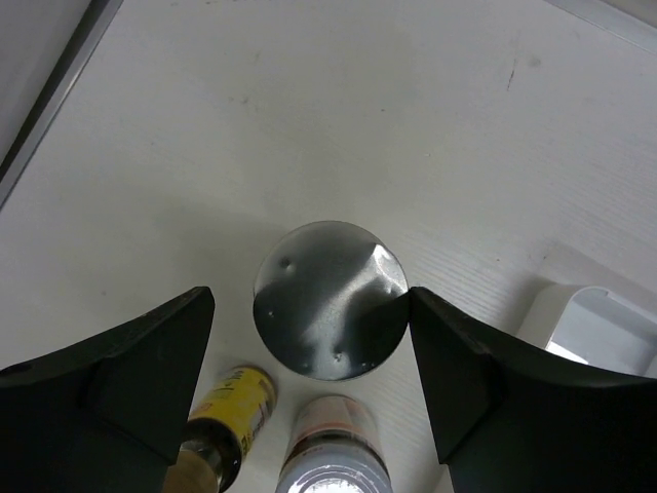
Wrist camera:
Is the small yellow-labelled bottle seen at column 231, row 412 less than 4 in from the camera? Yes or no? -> no
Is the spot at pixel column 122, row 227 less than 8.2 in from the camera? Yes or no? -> no
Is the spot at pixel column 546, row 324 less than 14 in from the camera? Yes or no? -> yes
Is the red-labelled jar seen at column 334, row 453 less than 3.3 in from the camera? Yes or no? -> no
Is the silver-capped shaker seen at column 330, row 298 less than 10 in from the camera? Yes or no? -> yes
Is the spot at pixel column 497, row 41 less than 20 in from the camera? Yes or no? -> yes
